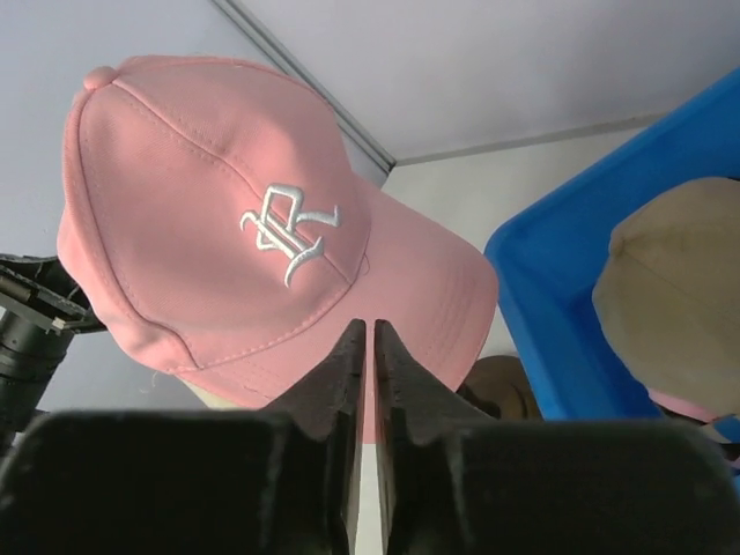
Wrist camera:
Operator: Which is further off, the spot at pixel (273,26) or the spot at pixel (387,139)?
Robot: The spot at pixel (387,139).
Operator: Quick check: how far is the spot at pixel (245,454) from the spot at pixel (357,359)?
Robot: 75 millimetres.
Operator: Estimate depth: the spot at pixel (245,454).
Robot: 33 millimetres.
